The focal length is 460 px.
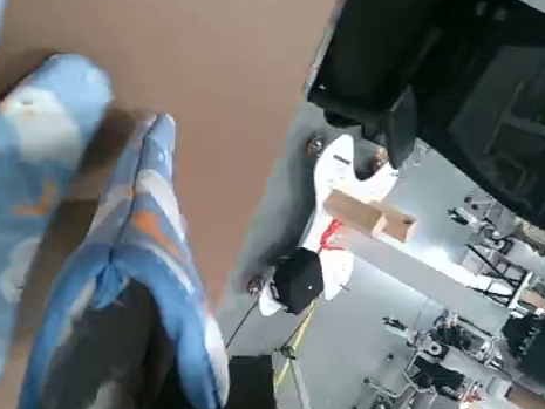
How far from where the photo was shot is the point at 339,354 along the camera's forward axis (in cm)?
355.7

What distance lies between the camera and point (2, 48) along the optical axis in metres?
0.216

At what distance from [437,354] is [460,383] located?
4.366 meters

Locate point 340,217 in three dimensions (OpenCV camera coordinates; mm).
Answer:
(288, 58, 1953)

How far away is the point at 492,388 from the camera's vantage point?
1.700m

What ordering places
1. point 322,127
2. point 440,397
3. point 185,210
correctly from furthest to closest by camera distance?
1. point 440,397
2. point 322,127
3. point 185,210

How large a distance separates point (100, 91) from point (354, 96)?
81.0 cm

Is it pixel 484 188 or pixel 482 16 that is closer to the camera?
pixel 484 188

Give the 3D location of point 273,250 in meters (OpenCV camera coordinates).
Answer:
(0.003, 0.206, 2.020)

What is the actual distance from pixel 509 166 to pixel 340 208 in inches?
36.36

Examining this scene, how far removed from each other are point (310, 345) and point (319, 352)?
0.827 ft

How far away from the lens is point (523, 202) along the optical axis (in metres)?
1.043

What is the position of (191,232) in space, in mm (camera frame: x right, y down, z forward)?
(-68, 24, 378)

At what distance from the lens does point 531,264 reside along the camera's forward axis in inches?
70.73

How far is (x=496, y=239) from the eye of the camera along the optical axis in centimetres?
184.1

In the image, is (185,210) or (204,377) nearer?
(204,377)

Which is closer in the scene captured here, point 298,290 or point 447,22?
point 447,22

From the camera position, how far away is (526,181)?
1044 mm

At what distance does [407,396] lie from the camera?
4.882 meters

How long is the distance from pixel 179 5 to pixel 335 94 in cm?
79.5

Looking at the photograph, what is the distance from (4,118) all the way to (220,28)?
15.7cm

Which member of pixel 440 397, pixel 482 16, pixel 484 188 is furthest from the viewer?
pixel 440 397

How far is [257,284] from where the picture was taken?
2014 mm
